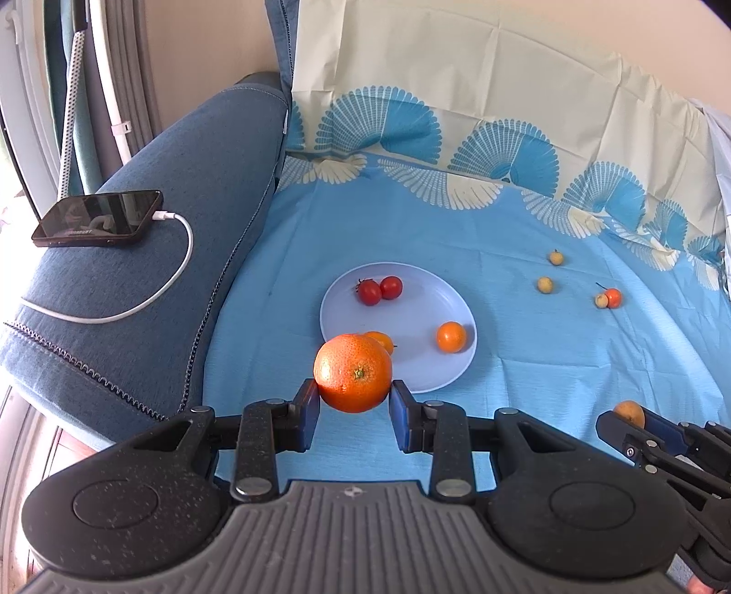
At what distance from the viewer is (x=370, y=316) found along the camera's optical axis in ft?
1.425

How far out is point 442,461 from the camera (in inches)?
2.75

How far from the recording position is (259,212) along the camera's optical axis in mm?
522

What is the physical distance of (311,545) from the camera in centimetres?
4.5

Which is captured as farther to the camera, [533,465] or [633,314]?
[633,314]

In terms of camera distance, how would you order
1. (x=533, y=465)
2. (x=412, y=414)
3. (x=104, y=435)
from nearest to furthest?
(x=533, y=465) < (x=412, y=414) < (x=104, y=435)

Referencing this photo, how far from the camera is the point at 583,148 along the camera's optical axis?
1.953ft

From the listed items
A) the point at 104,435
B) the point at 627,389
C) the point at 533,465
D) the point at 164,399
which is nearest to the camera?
the point at 533,465

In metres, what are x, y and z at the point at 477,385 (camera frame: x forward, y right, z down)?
(0.389, 0.147, 0.097)

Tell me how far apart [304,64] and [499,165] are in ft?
1.513

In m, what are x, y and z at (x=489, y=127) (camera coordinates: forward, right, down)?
(0.600, 0.277, -0.372)

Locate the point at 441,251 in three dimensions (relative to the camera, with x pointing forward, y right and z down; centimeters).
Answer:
(53.9, 13.9, -9.0)

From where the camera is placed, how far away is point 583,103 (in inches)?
20.71

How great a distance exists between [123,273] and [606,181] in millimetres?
943

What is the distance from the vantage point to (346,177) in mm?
638

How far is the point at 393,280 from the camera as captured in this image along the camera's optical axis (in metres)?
0.445

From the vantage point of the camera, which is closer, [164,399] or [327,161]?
[164,399]

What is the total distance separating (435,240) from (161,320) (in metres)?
0.434

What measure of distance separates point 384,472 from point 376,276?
0.258 m

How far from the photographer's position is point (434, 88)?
55.8 cm

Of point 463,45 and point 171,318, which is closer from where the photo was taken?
point 171,318

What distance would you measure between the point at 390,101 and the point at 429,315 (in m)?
0.436

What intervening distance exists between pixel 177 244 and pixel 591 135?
2.740 ft
